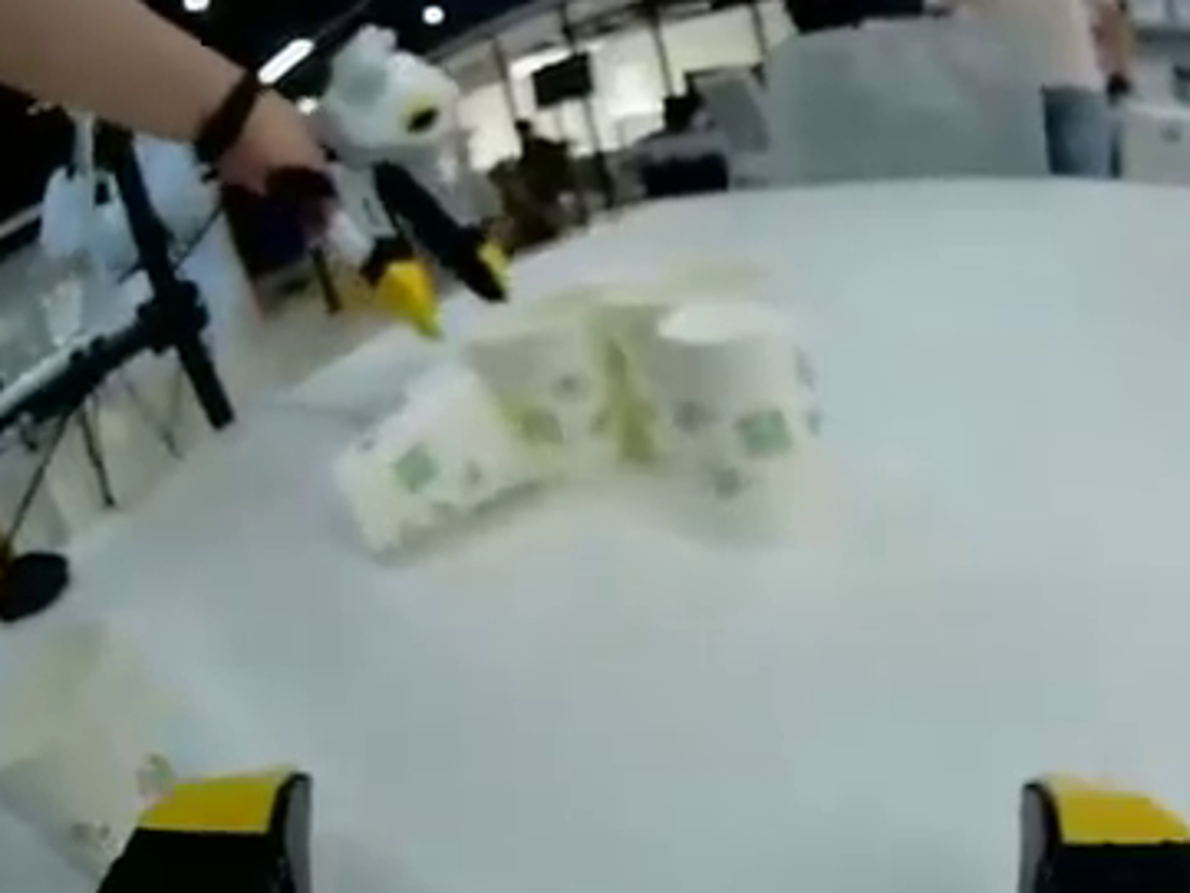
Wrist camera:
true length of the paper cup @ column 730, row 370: 8.7 cm
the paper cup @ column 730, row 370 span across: 6.0 cm
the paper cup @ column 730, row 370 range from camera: 23.4 cm
